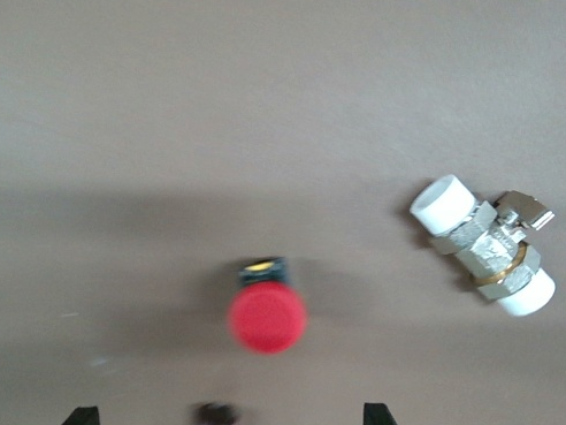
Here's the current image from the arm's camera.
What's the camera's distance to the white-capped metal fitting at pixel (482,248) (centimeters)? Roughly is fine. Estimated at 26 cm.
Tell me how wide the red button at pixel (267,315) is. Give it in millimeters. I'd put it at 40 mm.
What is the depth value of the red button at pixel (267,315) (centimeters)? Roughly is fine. I'd say 23 cm.
